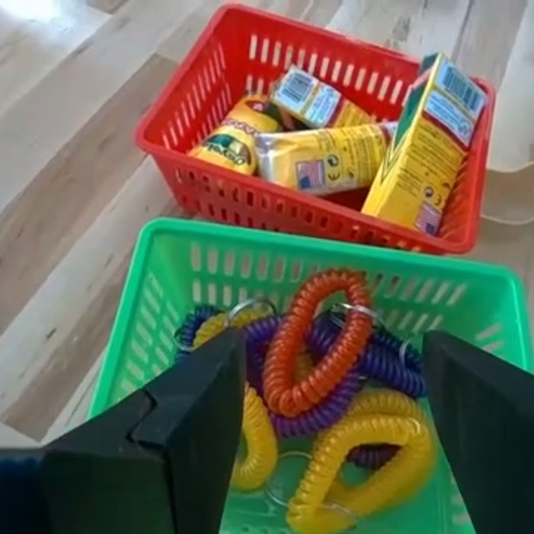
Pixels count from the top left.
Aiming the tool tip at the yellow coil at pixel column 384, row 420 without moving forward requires 3 centimetres to the right and 6 centimetres down.
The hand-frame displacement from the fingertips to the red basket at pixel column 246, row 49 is 3 centimetres to the left, 8 centimetres up and 20 centimetres forward.
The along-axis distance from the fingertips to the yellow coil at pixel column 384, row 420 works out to 5 centimetres.
